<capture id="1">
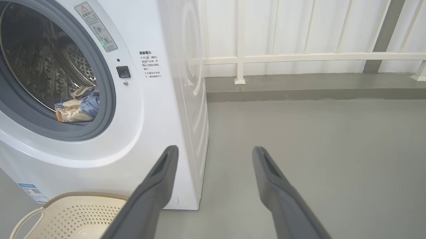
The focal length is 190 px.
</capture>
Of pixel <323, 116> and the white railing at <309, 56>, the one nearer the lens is pixel <323, 116>.
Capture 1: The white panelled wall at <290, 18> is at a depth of 1133 mm.
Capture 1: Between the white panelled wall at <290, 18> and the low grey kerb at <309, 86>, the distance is 413 mm.
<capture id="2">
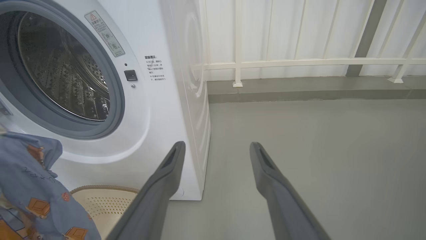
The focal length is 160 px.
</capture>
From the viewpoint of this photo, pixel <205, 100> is 724 mm away.
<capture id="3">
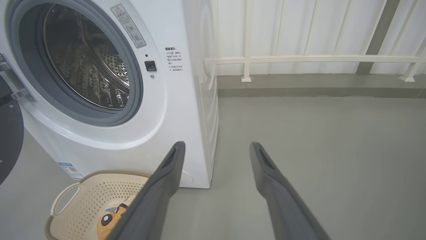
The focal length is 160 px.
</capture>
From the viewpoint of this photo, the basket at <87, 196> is 547 mm away.
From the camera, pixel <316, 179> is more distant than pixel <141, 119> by 162 mm.
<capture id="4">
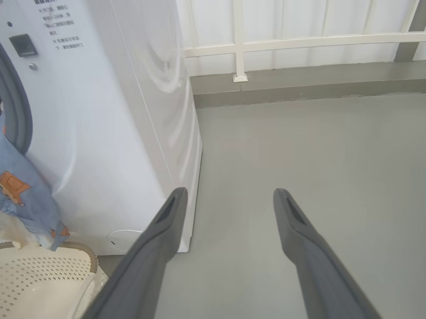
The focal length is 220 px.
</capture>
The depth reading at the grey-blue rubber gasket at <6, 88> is 276 mm.
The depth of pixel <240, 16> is 999 mm.
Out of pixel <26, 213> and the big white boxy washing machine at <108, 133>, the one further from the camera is pixel <26, 213>.
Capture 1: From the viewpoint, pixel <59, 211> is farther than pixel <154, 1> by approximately 222 mm.
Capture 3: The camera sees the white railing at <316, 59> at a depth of 1102 mm.
